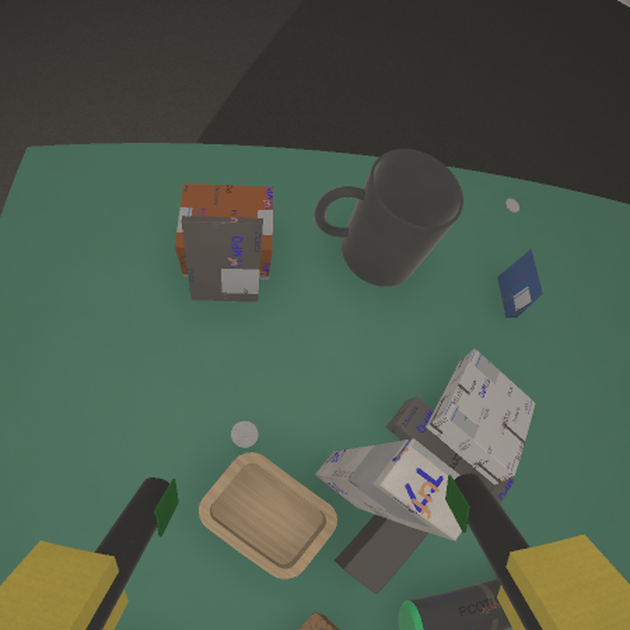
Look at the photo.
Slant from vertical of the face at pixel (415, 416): 89 degrees
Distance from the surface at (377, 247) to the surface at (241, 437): 201 millimetres
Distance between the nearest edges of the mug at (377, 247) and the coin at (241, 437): 175 millimetres
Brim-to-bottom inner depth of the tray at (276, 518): 17 millimetres
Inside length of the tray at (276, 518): 82 millimetres
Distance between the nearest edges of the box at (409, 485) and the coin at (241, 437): 58 millimetres
